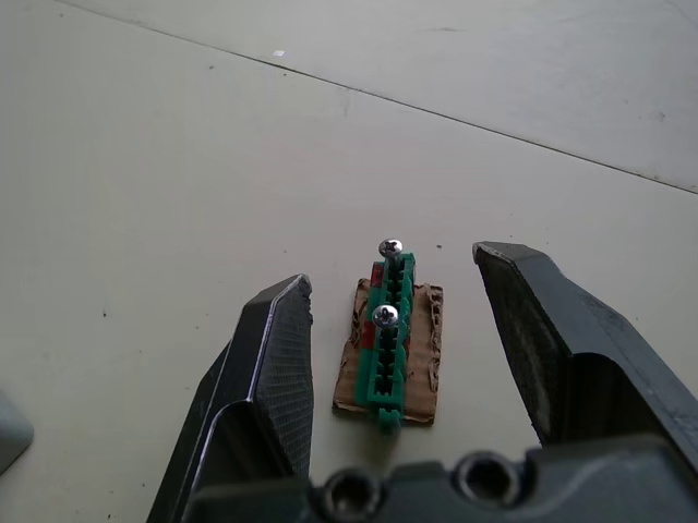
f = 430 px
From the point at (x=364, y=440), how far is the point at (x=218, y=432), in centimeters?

About 5.4 cm.

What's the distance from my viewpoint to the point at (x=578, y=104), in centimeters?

About 17.2 cm.

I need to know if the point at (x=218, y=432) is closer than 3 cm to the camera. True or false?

False.

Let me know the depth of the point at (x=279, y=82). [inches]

About 7.2 in.

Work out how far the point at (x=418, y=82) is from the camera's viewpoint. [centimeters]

About 18.1 cm.

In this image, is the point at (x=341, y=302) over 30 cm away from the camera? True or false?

False.

